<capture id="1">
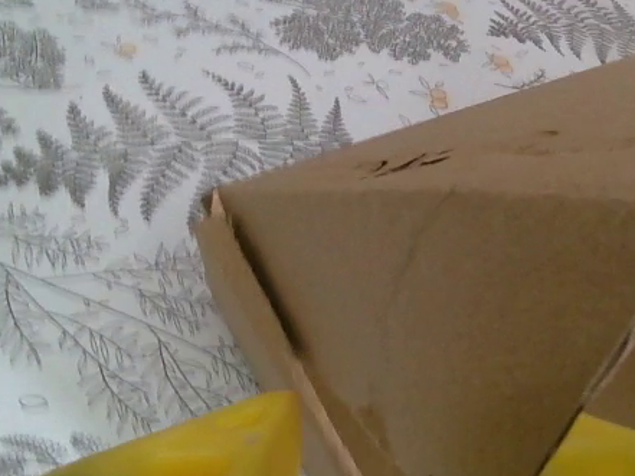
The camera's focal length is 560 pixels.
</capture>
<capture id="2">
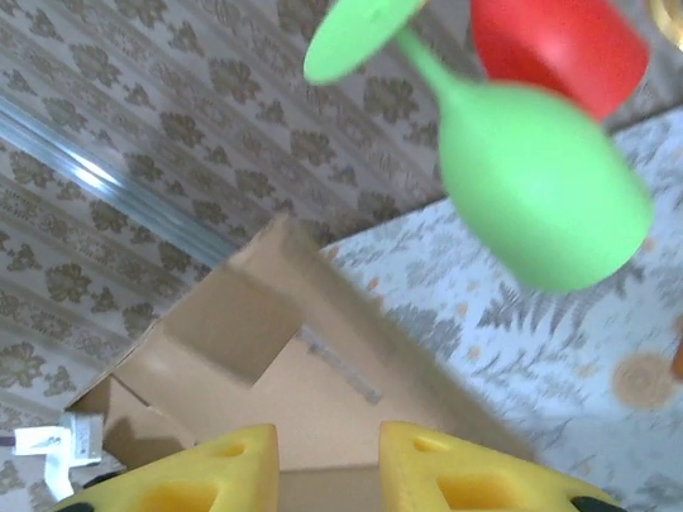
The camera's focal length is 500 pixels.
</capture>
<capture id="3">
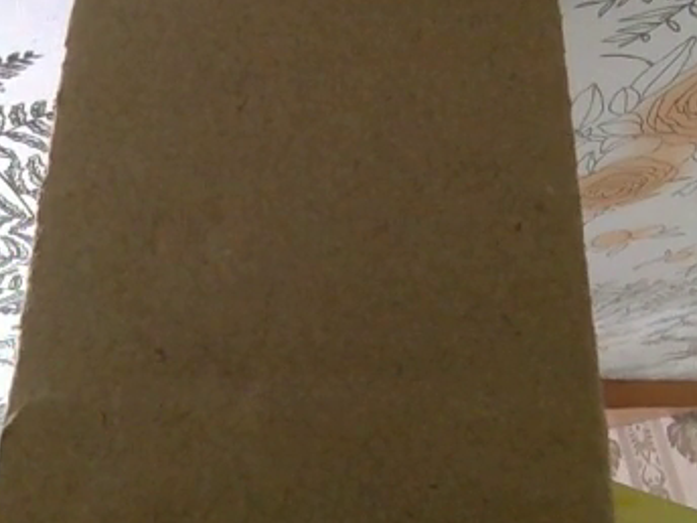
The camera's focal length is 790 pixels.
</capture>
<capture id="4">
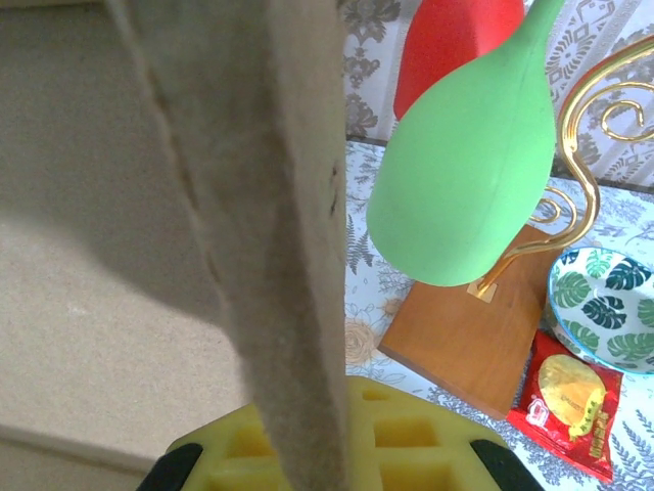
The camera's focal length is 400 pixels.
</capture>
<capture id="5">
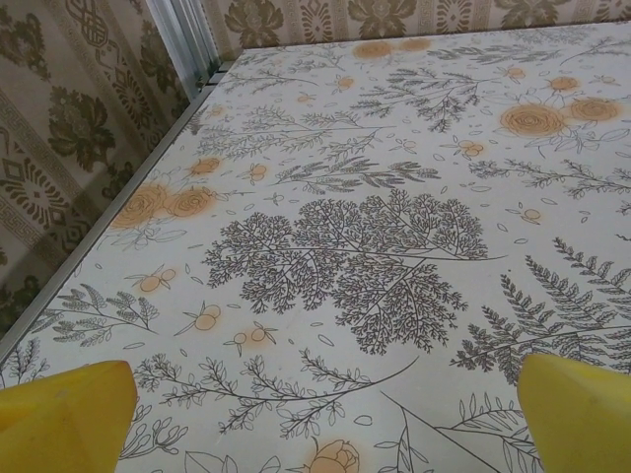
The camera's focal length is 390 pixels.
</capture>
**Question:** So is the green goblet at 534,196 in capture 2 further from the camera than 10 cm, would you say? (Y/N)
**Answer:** Y

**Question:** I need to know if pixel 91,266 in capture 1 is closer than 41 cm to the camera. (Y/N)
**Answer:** Y

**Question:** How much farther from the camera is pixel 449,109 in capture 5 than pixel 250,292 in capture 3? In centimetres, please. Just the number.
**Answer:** 21.8

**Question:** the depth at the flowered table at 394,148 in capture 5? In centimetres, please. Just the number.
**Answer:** 26.7

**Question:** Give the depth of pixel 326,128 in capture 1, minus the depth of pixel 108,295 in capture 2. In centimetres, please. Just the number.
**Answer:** -52.9

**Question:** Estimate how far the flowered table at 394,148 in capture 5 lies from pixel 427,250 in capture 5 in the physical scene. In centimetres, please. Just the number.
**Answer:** 9.4

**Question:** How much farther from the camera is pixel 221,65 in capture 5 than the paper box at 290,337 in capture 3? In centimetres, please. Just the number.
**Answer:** 39.4

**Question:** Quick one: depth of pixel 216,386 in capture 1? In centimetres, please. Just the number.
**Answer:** 19.5

